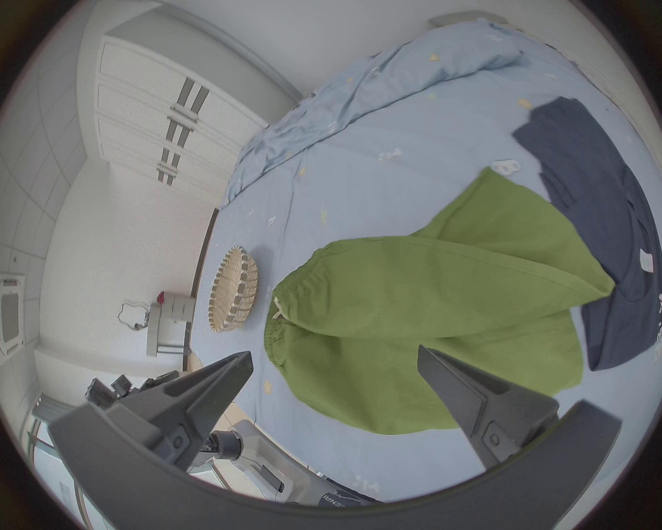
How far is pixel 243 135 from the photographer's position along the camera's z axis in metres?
1.059

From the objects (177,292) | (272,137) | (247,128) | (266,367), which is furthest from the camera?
(177,292)

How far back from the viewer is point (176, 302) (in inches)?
90.33

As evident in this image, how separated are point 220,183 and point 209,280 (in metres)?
1.294

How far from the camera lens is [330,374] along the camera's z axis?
0.249 metres

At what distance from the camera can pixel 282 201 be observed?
555 millimetres

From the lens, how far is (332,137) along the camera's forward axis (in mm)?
492

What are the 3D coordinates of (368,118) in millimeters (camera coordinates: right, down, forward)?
(109, -421, 416)

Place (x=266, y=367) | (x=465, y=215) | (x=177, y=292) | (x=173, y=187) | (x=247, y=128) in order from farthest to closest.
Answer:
(x=177, y=292) → (x=173, y=187) → (x=247, y=128) → (x=266, y=367) → (x=465, y=215)

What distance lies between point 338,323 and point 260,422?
39.9cm

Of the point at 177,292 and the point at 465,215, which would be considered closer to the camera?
the point at 465,215

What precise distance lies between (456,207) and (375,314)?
0.196 metres

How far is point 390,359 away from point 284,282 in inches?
8.81

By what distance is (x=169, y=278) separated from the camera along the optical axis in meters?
2.261

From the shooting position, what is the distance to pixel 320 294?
30.0cm

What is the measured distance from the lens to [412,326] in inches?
7.65

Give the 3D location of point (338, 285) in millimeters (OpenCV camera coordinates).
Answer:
(14, 32, 284)

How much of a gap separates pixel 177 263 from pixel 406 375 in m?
3.329

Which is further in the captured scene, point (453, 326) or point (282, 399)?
point (282, 399)

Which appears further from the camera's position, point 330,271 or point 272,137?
point 272,137

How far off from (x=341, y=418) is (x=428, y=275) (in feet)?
0.766

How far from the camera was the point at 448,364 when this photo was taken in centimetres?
6.2

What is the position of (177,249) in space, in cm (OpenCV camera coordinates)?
(-242.2, -25.0, 230.3)
